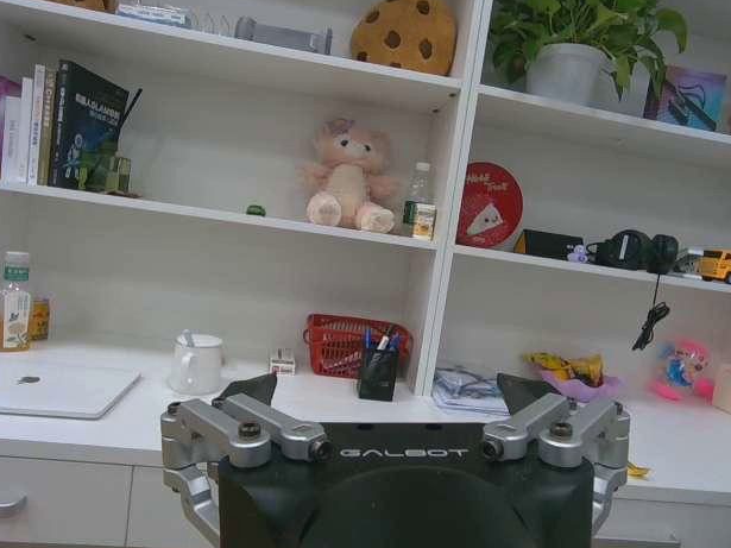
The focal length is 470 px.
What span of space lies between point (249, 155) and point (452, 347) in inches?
29.35

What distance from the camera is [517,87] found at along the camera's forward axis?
1.192m

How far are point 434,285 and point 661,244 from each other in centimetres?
57.6

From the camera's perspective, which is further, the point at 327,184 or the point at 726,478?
the point at 327,184

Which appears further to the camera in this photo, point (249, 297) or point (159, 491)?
point (249, 297)

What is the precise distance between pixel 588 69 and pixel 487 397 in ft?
2.487

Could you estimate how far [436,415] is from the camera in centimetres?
93.5

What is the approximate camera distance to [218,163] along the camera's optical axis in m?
1.166

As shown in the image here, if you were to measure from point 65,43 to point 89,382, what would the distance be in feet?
2.539

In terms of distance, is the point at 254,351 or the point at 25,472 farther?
the point at 254,351

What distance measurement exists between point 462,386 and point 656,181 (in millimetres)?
846

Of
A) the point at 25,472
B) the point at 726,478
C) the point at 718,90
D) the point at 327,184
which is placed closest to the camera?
the point at 25,472

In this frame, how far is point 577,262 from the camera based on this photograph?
3.624ft

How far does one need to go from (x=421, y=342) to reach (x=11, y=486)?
2.454 ft

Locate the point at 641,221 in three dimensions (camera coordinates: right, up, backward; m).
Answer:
(0.785, 0.149, -1.316)

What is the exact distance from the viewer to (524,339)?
1312 millimetres

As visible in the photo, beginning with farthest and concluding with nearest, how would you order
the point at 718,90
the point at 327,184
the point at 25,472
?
the point at 718,90 → the point at 327,184 → the point at 25,472

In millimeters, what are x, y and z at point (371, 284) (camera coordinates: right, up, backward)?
(15, -29, -1243)

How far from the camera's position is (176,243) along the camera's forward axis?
117.4 centimetres

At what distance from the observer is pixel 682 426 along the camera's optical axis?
1.081 meters

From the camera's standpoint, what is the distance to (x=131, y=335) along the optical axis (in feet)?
3.872

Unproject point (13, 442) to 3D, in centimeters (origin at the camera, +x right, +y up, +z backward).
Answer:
(-47.5, -22.8, -62.1)

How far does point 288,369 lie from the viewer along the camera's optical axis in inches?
41.53
